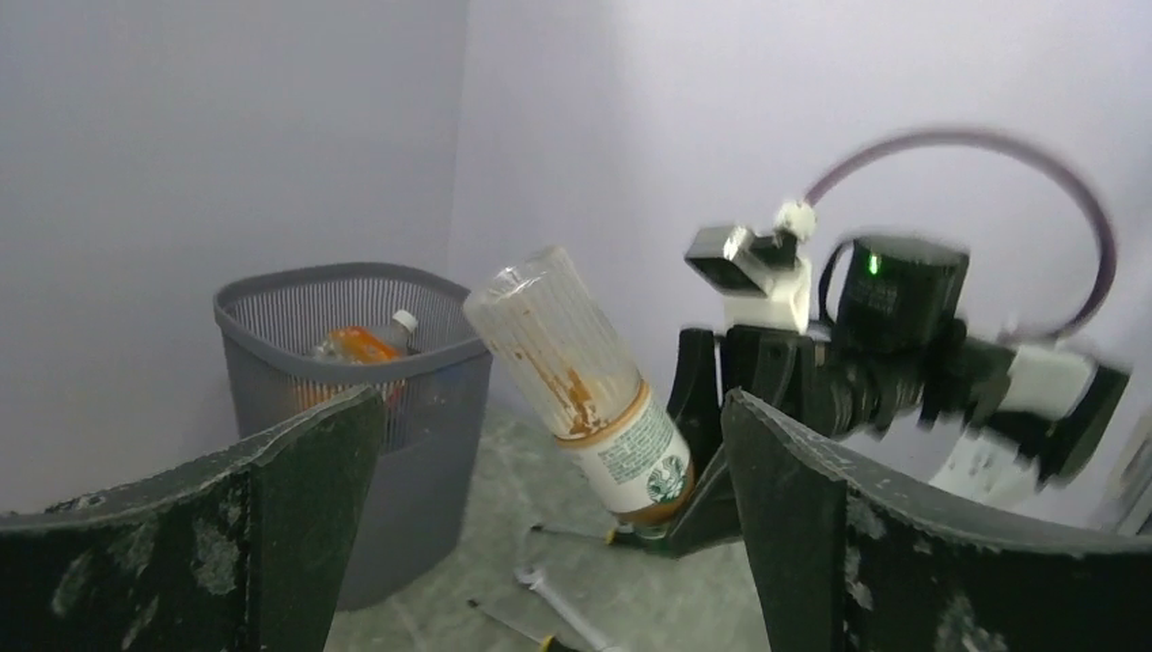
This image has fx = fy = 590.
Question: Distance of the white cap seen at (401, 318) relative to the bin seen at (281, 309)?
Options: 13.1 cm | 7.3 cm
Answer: 13.1 cm

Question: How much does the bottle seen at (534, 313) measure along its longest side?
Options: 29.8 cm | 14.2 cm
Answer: 14.2 cm

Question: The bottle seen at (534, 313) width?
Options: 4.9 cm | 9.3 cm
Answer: 4.9 cm

